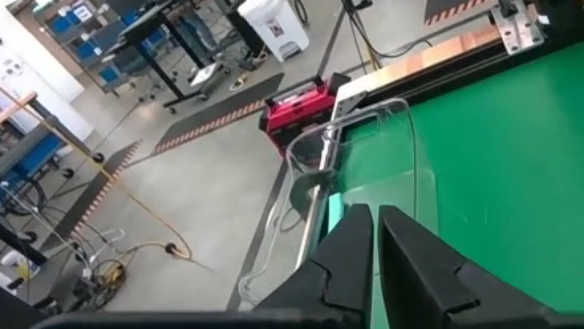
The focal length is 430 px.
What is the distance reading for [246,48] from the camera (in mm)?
4601

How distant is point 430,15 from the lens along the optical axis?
300.1 cm

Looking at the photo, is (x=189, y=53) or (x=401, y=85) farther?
(x=189, y=53)

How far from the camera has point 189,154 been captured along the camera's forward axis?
11.938 feet

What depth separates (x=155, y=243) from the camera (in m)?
2.79

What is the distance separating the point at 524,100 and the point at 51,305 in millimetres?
3012

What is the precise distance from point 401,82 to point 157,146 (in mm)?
3807

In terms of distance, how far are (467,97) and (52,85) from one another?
5836 millimetres

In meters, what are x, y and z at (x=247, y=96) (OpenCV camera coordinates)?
(-0.387, -0.614, 3.888)

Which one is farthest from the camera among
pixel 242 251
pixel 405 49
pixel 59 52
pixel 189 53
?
pixel 59 52

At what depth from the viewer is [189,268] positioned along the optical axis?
2.38m

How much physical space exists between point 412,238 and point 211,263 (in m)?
2.29

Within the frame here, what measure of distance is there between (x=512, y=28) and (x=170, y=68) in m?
4.94

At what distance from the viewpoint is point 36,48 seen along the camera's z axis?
5.35 metres

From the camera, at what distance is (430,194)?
500 millimetres

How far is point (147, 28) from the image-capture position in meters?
4.16

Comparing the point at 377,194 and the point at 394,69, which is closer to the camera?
the point at 377,194

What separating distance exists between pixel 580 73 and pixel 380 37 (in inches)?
113.45

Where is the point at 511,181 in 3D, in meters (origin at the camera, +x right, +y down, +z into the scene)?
(0.239, 0.018, 0.446)

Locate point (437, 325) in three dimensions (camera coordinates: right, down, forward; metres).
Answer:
(0.021, 0.023, 0.061)

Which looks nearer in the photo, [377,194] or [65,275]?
[377,194]

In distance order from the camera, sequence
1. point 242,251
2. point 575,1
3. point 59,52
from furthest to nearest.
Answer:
point 59,52 > point 242,251 > point 575,1

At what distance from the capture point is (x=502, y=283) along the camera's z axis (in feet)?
0.21
